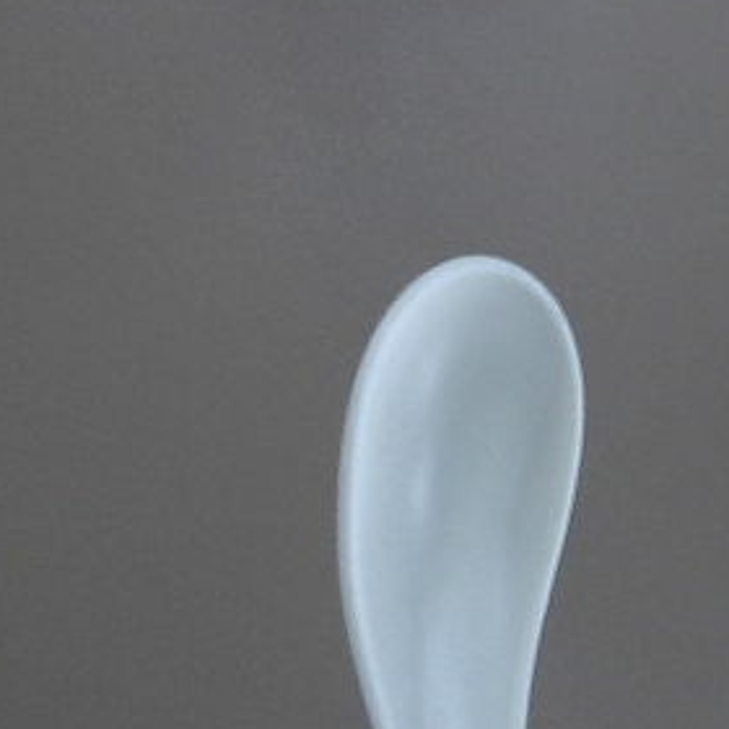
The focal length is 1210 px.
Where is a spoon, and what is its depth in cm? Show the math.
Pixel: (465, 411)
Endpoints: (342, 575), (545, 600)
Span in pixels = √((545 - 342)² + (600 - 575)²) = 205 px
Physical span ≈ 2.9 cm
Distance from the camera = focal length × physical span / span in pixels = 1210 × 2.9 / 205 = 17.1 cm
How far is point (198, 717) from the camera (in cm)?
30.4
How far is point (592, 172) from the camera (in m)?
0.40
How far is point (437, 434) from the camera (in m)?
0.18
